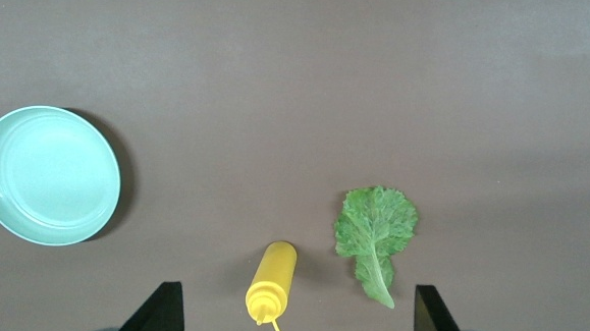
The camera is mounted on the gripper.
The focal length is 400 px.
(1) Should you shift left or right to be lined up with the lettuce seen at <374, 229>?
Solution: Right.
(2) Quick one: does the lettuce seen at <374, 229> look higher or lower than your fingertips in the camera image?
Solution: Higher.
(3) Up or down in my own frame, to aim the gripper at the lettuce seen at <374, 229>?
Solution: Down.
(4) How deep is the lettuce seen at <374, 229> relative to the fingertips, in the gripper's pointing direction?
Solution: 37.8 cm.
